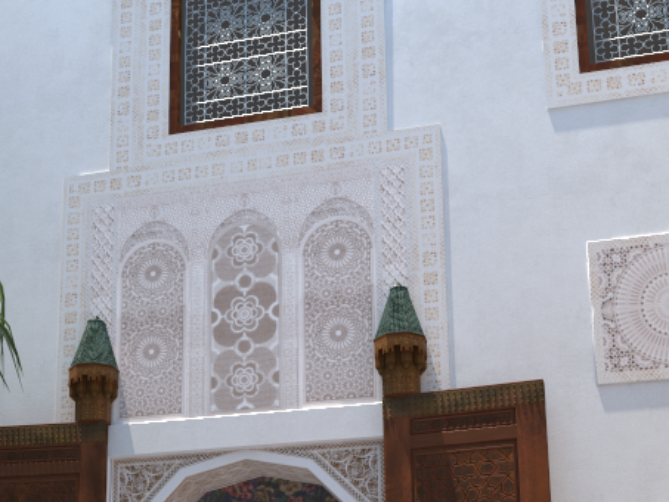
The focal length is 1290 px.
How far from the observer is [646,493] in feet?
14.7

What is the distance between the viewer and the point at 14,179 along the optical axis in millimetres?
5557

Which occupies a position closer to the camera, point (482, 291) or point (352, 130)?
point (482, 291)

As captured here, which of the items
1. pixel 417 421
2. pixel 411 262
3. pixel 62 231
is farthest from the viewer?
pixel 62 231

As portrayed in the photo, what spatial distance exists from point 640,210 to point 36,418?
243 centimetres

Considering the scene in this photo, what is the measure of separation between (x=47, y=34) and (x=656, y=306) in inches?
112

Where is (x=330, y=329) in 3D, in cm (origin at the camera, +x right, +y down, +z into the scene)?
(-2, 30, 497)

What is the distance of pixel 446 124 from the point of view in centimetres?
523

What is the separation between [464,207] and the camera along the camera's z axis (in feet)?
16.6

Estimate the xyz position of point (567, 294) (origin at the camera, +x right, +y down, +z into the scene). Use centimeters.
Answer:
(84, 17, 485)

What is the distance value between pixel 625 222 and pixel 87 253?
2101mm

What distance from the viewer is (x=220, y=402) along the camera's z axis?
4944 millimetres

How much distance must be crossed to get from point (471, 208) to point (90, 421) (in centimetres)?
166

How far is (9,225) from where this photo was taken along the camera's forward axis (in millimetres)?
5471

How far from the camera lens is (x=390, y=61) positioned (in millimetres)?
5399

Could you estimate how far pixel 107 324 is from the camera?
17.0 feet

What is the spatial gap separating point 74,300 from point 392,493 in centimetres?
158

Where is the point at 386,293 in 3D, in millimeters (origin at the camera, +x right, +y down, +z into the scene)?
(194, 162, 4990)

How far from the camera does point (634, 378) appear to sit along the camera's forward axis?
4.66m

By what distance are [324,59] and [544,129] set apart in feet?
3.09

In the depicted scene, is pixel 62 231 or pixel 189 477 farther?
pixel 62 231

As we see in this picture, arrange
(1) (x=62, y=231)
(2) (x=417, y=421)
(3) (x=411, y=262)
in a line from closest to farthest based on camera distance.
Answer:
(2) (x=417, y=421), (3) (x=411, y=262), (1) (x=62, y=231)
